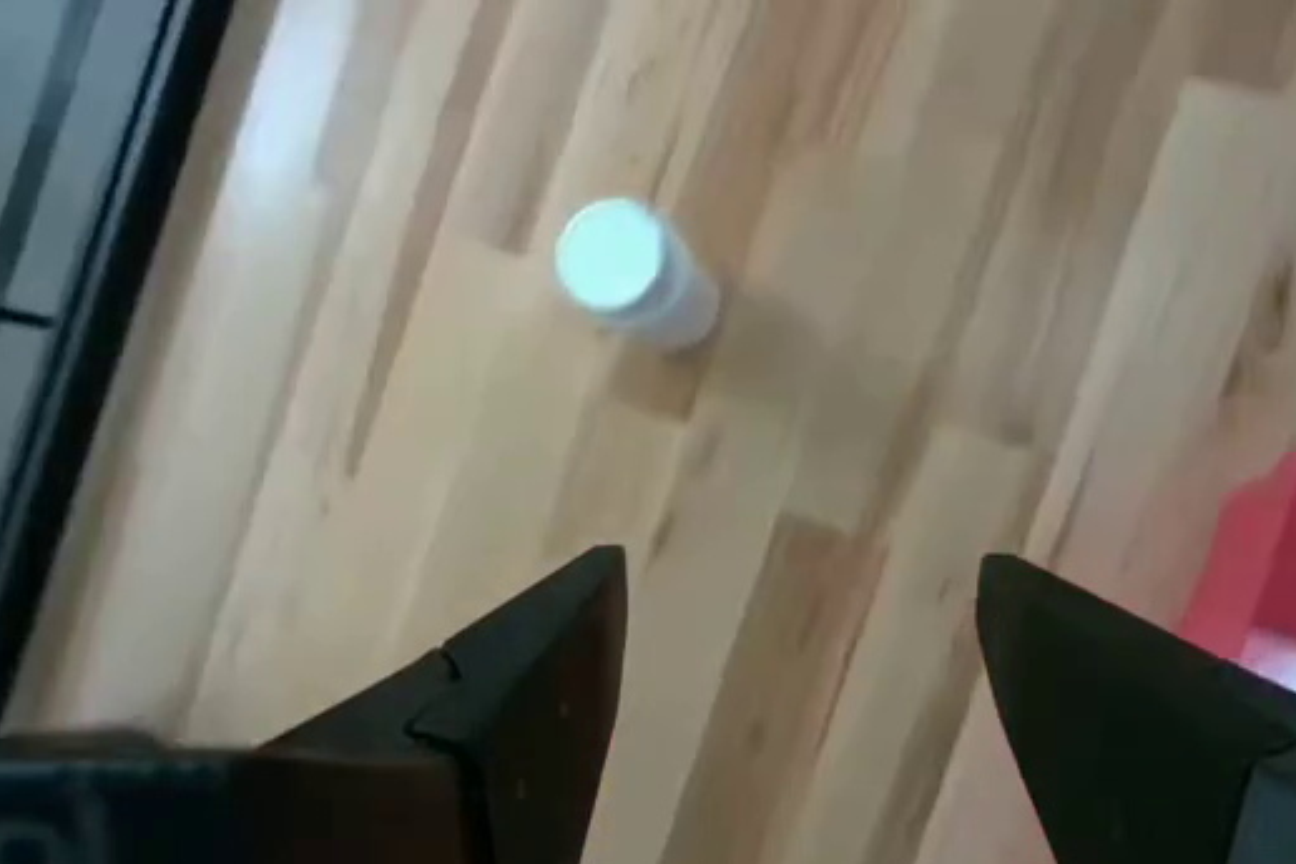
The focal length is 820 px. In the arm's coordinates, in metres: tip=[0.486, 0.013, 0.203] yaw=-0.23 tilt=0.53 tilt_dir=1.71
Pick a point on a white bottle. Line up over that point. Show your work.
White bottle: at (631, 275)
Where the gripper would land: (883, 580)
Gap right in the picture ≈ -0.070 m
Gap up in the picture ≈ 0.093 m
Picture right, in the arm's axes = (cos(yaw), sin(yaw)) = (cos(-0.23), sin(-0.23)) = (0.974, -0.228)
Picture up, in the arm's axes = (-sin(yaw), cos(yaw)) = (0.228, 0.974)
Move = gap right × picture right + gap up × picture up = -0.070 × (0.974, -0.228) + 0.093 × (0.228, 0.974) = (-0.047, 0.107) m
Goal = tip + move = (0.486, 0.013) + (-0.047, 0.107) = (0.439, 0.120) m
Length of the move = √((-0.047)² + 0.107²) = 0.117 m
Lined up before the move (within 0.02 m)? 0.117 ≥ 0.02, so no
